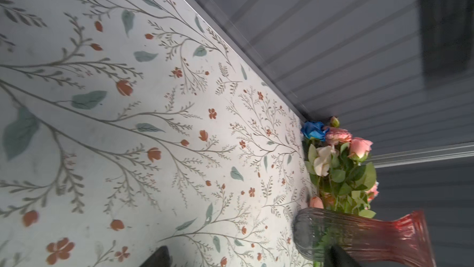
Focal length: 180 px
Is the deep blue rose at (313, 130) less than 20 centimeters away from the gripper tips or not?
No

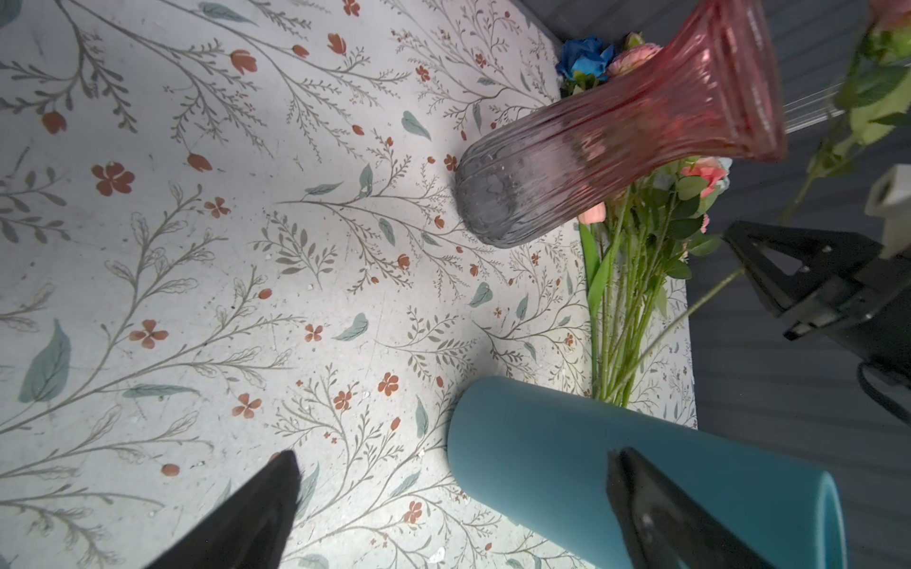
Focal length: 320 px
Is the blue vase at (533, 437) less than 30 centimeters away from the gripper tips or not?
Yes

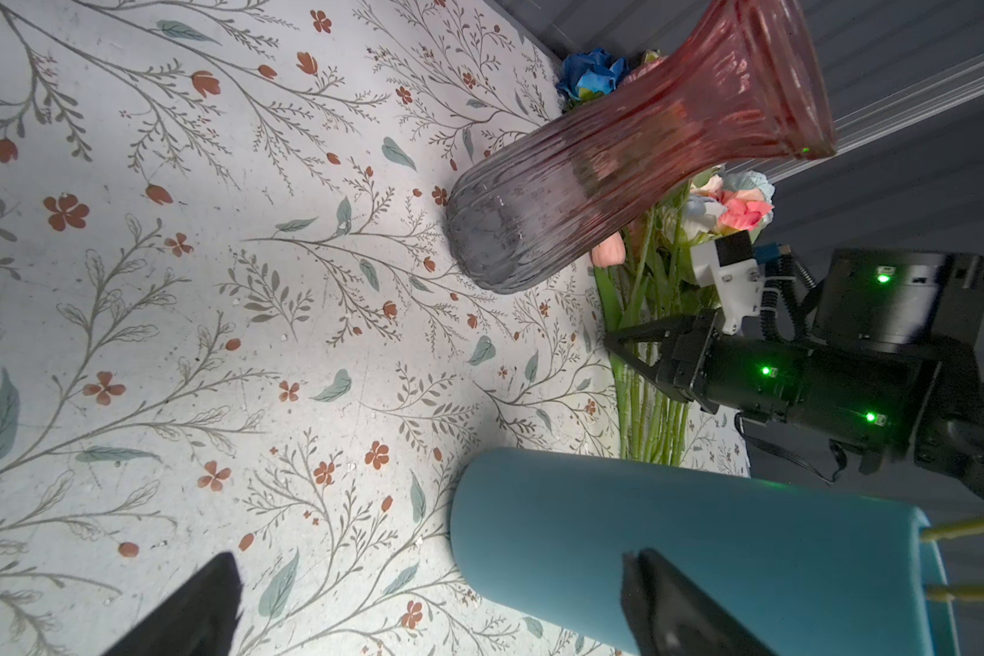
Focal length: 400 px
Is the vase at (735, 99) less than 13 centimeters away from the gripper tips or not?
No

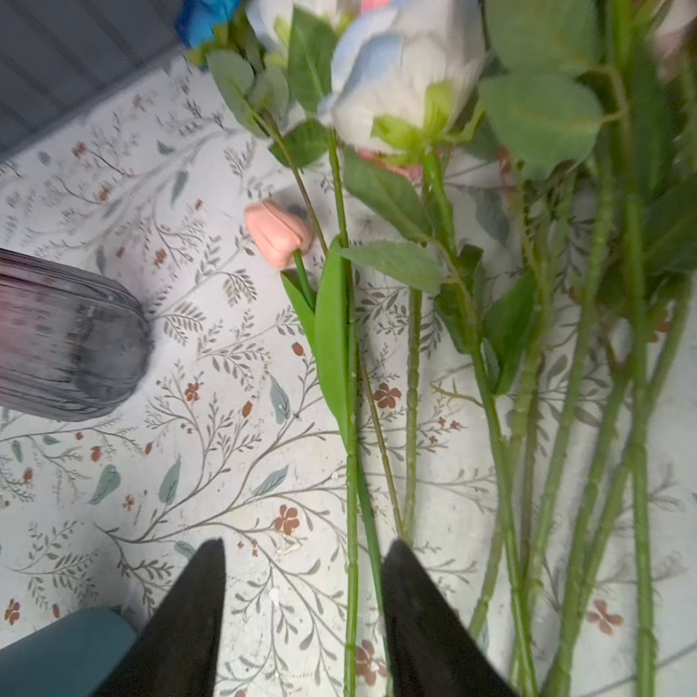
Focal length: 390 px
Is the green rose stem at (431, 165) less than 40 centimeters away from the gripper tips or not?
Yes

